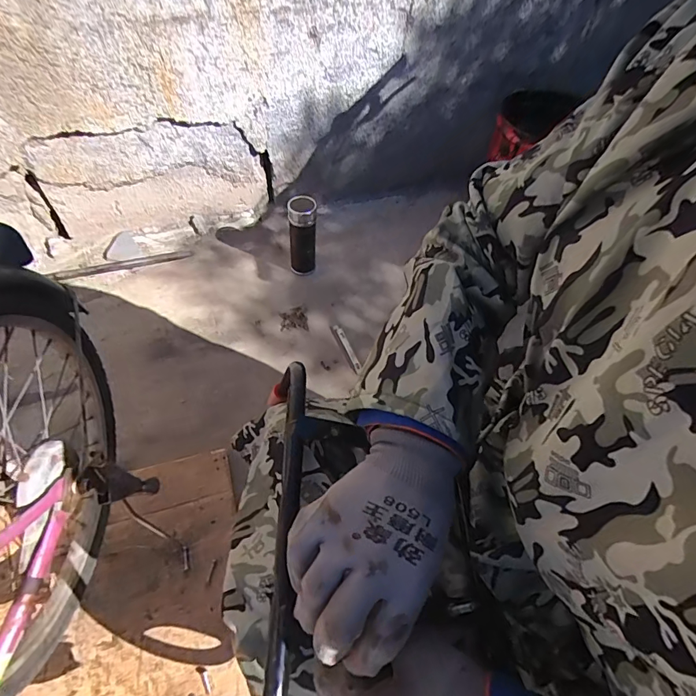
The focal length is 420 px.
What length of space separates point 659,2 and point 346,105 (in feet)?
3.287

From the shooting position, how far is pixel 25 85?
2.890ft

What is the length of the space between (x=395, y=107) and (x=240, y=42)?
0.456 metres

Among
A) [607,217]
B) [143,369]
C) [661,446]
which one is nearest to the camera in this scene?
[661,446]

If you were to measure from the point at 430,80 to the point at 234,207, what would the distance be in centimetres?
68.2

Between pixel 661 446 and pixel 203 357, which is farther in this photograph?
pixel 203 357

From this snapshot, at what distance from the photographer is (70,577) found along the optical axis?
0.625 m

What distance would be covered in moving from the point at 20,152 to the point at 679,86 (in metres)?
1.235

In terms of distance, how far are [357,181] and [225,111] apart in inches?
17.62

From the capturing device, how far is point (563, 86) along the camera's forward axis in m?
1.364

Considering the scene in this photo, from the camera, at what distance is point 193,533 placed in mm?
763

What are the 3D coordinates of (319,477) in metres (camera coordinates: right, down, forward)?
(-0.027, 0.122, 0.399)

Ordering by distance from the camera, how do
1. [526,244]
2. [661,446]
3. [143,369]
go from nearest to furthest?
[661,446]
[526,244]
[143,369]

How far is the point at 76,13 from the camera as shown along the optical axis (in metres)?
0.833

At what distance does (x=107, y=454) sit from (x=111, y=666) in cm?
32.1

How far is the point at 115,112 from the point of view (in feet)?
3.227

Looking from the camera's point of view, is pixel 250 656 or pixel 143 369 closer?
pixel 250 656

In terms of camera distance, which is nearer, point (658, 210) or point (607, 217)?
point (658, 210)

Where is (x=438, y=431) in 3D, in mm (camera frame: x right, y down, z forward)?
(66, 61, 308)

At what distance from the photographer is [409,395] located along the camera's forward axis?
1.057 ft

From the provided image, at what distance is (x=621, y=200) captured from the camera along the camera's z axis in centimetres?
24.5

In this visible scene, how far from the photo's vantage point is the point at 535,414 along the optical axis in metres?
0.285

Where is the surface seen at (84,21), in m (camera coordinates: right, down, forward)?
(-0.529, -0.655, 0.846)
